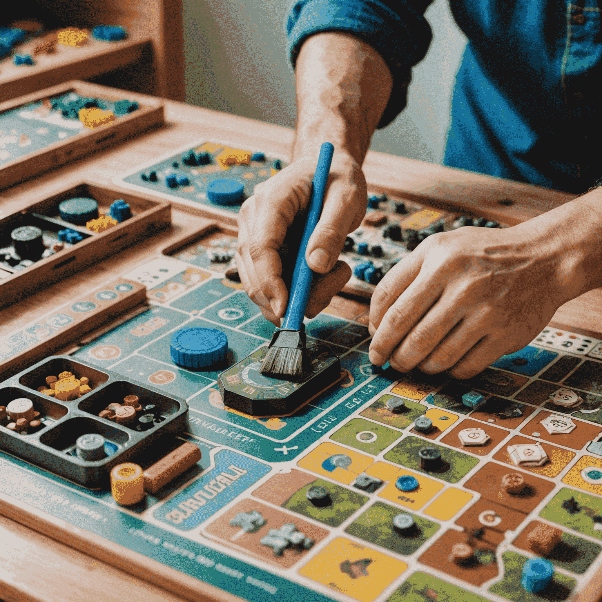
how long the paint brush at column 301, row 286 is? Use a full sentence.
At its longest, the paint brush at column 301, row 286 measures roughly 15.5 cm.

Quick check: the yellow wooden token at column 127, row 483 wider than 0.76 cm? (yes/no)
yes

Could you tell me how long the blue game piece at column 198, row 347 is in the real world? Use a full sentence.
The estimated length of the blue game piece at column 198, row 347 is 3.7 cm.

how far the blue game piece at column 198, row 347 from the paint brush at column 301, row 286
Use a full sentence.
The 3D distance between the blue game piece at column 198, row 347 and the paint brush at column 301, row 286 comes to 8.2 cm.

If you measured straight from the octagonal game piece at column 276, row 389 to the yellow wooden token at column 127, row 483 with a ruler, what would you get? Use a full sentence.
The yellow wooden token at column 127, row 483 lies at a distance from the octagonal game piece at column 276, row 389 of about 12.4 cm.

